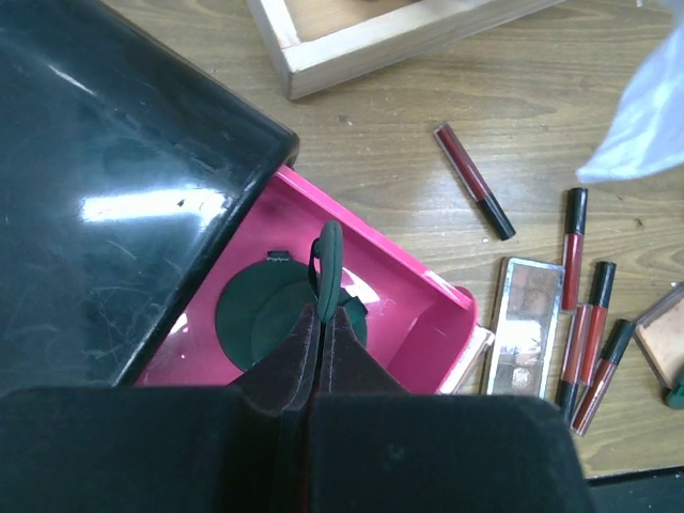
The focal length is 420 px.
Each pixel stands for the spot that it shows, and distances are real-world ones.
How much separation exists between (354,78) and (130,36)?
21.1 centimetres

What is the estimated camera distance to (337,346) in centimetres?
10.2

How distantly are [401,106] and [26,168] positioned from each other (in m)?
0.263

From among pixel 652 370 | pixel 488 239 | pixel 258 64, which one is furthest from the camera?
pixel 652 370

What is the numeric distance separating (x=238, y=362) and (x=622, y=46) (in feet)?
1.317

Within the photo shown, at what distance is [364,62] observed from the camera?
0.968ft

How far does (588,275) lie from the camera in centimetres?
35.1

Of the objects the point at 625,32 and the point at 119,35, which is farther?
the point at 625,32

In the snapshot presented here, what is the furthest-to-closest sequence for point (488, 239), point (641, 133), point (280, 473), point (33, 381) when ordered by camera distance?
point (488, 239) → point (641, 133) → point (33, 381) → point (280, 473)

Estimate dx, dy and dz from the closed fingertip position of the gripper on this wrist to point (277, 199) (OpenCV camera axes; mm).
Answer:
(-22, -45, 24)

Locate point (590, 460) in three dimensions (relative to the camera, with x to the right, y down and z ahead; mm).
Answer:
(212, 171, 356)

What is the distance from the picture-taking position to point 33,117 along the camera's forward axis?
0.118 m

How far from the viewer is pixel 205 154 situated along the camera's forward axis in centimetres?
12.6

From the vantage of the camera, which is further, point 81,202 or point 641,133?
point 641,133

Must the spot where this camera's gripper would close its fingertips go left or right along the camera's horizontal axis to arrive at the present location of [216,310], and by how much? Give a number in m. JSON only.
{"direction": "left", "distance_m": 0.047}

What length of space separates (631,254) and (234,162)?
363mm

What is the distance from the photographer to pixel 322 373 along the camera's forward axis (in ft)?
0.286

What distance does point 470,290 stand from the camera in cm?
33.6

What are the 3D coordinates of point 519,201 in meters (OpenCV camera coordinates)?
(0.143, -0.049, 0.341)

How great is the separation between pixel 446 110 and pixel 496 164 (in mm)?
59

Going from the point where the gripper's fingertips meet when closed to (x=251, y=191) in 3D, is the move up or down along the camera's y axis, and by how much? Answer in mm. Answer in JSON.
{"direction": "up", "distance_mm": 40}

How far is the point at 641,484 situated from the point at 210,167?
0.448 metres

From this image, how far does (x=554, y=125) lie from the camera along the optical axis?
344 mm

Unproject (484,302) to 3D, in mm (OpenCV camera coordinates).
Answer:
(113, 33, 337)

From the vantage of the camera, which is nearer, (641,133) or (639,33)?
(641,133)

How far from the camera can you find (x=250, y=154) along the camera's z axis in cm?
13.2

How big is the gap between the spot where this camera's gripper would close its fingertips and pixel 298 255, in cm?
4.2
